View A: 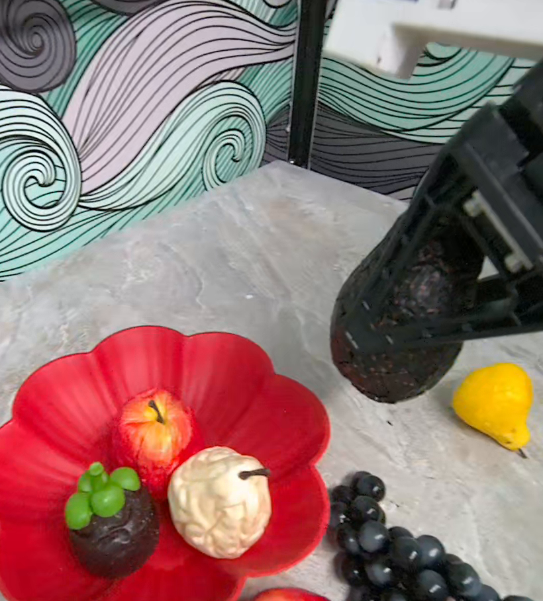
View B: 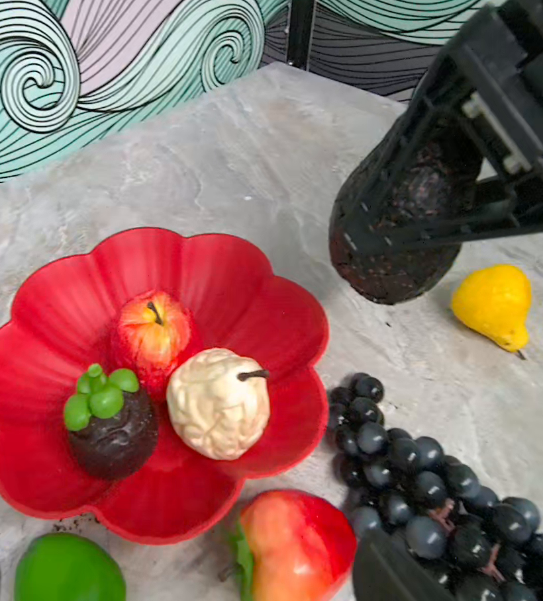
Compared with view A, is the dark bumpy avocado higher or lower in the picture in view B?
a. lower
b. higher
b.
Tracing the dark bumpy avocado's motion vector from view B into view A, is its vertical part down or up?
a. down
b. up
a.
